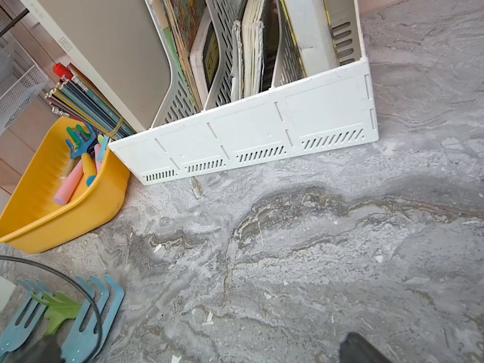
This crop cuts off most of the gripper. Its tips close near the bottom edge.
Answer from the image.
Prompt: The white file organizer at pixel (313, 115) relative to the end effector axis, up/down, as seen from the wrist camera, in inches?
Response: 0.6 inches up

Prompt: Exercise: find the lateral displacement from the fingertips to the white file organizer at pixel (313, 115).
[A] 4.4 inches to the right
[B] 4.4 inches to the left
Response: [A]

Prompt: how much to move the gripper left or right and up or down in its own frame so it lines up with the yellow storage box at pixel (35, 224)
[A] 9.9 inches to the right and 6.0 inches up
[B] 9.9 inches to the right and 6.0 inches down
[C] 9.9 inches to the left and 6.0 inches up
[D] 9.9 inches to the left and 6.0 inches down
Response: [D]

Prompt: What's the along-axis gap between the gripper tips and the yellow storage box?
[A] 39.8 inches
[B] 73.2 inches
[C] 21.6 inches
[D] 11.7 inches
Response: [D]

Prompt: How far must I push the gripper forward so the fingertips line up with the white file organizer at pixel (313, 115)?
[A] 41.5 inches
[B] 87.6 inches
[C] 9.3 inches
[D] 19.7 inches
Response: [C]

